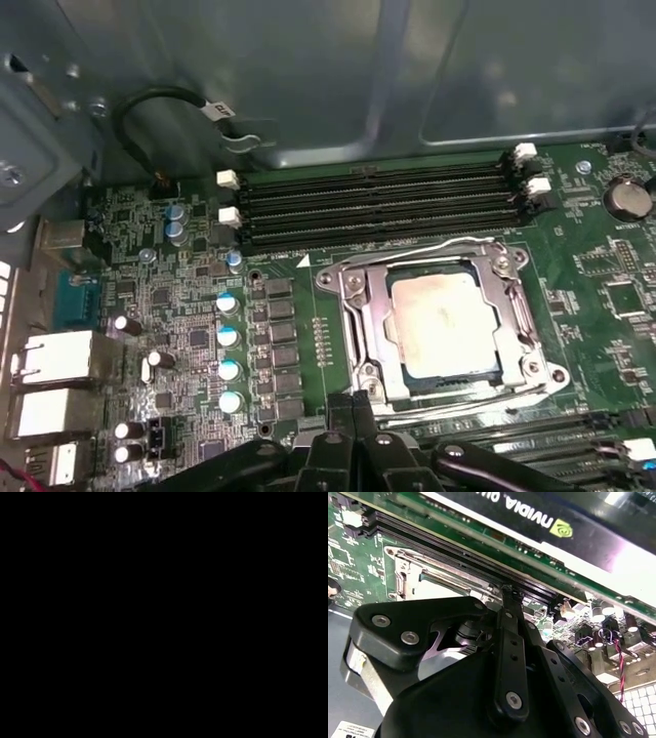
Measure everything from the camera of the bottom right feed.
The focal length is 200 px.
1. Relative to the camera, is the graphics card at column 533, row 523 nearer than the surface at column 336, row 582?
yes
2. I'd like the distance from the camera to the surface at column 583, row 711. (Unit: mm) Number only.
70
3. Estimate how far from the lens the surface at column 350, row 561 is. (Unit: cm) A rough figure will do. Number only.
17
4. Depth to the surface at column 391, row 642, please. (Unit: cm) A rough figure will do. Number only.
7
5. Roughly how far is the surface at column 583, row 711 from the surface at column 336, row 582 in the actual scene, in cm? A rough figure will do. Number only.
23
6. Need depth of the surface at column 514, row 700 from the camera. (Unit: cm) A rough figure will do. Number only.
6
